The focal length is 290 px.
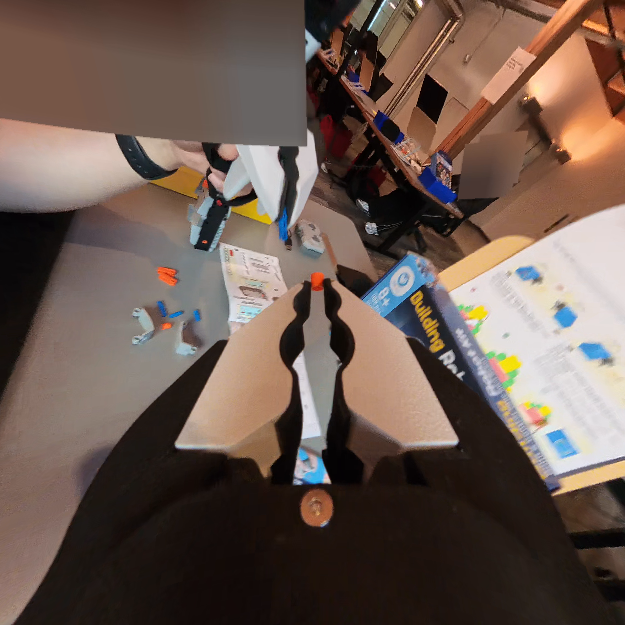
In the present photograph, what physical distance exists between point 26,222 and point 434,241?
449.6 cm

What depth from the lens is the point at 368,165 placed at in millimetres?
3096

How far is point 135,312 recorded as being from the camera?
1.207ft

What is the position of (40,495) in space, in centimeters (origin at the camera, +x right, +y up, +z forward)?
(-22.5, -15.2, 24.9)

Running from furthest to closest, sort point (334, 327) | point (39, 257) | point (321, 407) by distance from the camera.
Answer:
point (321, 407) → point (39, 257) → point (334, 327)

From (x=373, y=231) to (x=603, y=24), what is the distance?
15.408 ft

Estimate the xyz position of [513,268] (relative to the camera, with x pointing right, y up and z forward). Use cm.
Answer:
(31.6, 7.0, 43.6)

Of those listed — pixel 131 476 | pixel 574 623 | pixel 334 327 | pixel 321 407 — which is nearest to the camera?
pixel 574 623

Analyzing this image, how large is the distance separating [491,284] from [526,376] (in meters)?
0.146

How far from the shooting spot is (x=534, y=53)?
253.7 cm

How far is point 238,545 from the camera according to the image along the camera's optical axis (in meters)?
0.047

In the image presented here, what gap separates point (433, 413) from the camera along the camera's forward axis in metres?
0.070

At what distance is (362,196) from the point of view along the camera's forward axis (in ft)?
10.516

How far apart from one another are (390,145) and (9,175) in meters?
2.673

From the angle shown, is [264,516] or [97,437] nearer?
[264,516]

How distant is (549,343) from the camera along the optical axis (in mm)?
390

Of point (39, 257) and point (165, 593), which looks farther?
point (39, 257)

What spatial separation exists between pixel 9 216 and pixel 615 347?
29.63 inches

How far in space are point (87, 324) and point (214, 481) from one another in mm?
371

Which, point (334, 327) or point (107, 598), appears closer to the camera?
point (107, 598)

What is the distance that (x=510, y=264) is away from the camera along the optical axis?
0.439 metres

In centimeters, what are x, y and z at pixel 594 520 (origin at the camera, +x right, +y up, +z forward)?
(220.4, -160.8, 217.3)

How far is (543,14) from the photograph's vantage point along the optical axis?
4.130 m
